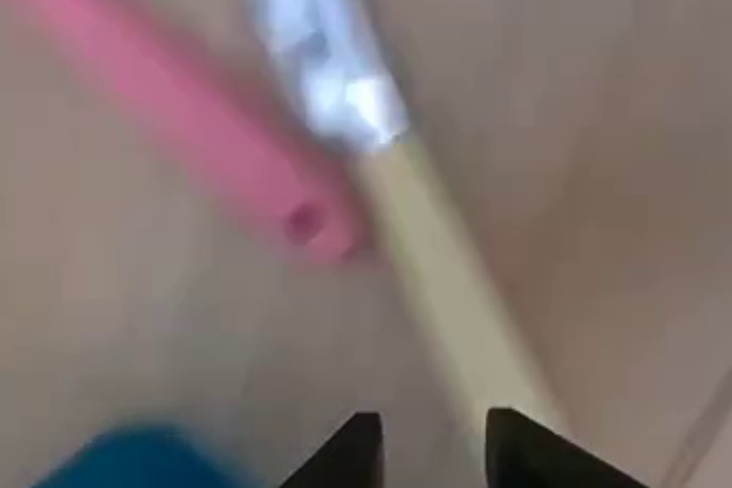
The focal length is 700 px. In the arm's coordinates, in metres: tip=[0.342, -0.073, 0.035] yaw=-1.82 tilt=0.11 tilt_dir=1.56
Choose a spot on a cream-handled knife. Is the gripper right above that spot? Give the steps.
Cream-handled knife: pixel (454, 302)
Where the gripper would land: (432, 332)
Offset right in the picture ≈ 0.005 m
Offset up in the picture ≈ 0.006 m
Picture right, in the arm's axes = (cos(yaw), sin(yaw)) = (cos(-1.82), sin(-1.82)) = (-0.247, -0.969)
Picture up, in the arm's axes = (-sin(yaw), cos(yaw)) = (0.969, -0.247)
Move = offset right * picture right + offset up * picture up = 0.005 * (-0.247, -0.969) + 0.006 * (0.969, -0.247) = (0.005, -0.006) m
New position = tip + move = (0.342, -0.073) + (0.005, -0.006) = (0.347, -0.079) m
Length of the move = sqrt(0.005^2 + (-0.006)^2) = 0.008 m
Lined up (within 0.02 m)? 0.008 < 0.02, so yes
